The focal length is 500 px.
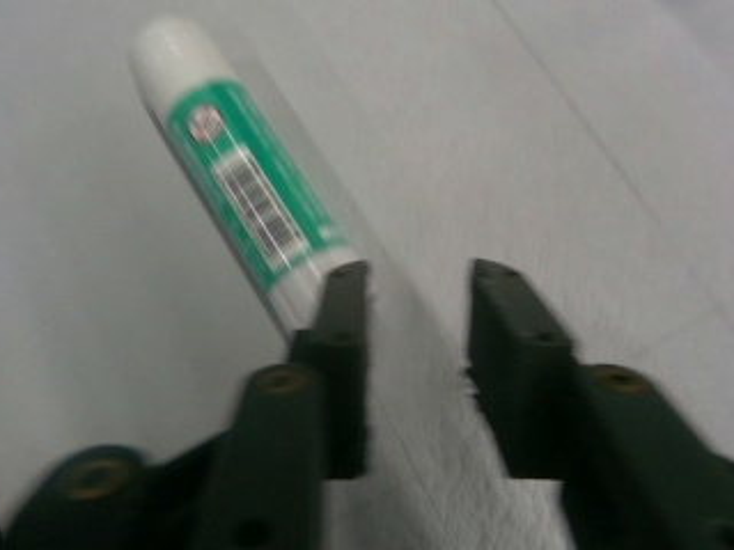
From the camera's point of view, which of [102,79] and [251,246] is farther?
[102,79]

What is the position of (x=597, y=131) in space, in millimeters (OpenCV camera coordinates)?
(68, -42, 146)

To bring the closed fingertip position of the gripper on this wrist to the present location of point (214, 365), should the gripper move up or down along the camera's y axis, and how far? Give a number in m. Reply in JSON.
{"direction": "down", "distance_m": 0.019}

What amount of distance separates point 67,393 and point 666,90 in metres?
0.199

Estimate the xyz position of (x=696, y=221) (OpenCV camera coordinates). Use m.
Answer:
(0.092, -0.015, 0.137)

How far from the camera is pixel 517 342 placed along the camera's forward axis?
0.243 feet

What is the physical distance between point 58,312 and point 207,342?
49mm

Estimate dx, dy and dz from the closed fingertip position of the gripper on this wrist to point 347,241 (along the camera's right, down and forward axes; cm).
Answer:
(-1.6, -1.6, 3.3)

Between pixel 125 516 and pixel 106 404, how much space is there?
10.6 centimetres

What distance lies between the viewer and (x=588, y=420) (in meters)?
0.065

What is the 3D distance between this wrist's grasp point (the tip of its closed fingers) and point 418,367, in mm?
30

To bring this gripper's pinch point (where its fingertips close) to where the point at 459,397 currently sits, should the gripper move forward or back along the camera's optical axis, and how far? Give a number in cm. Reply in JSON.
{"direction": "forward", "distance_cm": 2.1}

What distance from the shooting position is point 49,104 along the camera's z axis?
0.168m

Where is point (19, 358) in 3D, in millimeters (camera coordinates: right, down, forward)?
(-105, 25, 151)

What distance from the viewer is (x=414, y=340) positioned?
13.7cm

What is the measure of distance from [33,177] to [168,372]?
3.18 inches

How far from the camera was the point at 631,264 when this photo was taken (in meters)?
0.136

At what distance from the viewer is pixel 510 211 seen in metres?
0.143

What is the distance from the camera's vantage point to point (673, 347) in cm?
13.0

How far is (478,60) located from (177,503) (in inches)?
5.69

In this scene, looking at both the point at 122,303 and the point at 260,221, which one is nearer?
the point at 260,221

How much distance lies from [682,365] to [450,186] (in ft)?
0.258

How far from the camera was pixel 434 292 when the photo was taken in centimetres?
14.0

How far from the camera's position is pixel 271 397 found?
0.068 m
